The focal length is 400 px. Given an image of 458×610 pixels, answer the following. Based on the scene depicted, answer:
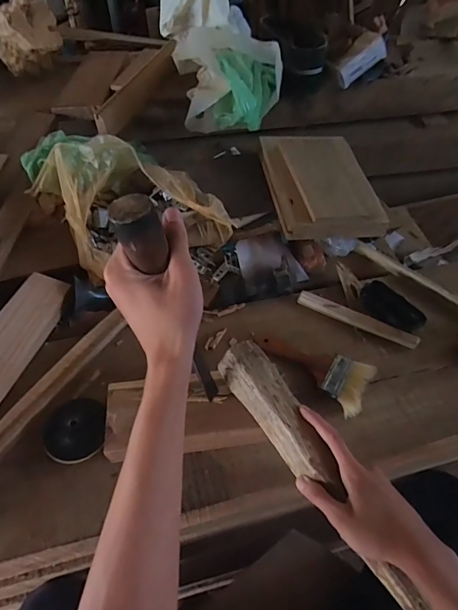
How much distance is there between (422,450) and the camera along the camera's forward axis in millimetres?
567

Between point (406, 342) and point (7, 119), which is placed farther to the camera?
point (7, 119)

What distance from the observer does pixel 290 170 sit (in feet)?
2.550

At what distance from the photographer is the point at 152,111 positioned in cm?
101.1

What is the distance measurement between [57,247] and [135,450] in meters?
0.541

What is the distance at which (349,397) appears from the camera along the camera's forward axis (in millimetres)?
567

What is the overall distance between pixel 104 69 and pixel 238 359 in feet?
2.949

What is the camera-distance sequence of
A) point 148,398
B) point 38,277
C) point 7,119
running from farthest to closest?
1. point 7,119
2. point 38,277
3. point 148,398

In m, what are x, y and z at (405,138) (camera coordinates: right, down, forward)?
(0.527, -0.498, 1.190)

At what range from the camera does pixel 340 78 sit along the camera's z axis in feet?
3.127

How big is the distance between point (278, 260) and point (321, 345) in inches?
6.97

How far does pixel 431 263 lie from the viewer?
3.238ft

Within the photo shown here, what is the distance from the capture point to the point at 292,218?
2.247 ft

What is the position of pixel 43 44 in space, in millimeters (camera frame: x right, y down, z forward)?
(-436, -611, 932)

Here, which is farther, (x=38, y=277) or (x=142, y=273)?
(x=38, y=277)

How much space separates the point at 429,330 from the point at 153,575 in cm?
54.7

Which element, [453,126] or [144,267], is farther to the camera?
[453,126]

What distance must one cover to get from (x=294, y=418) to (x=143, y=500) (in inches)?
8.97

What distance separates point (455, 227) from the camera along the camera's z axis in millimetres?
1378

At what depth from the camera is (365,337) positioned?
64.5 centimetres

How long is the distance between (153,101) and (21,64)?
12.58 inches

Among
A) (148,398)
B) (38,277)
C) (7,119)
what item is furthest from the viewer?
(7,119)

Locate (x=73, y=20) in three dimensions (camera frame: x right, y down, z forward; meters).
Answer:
(-0.837, -1.533, 2.139)
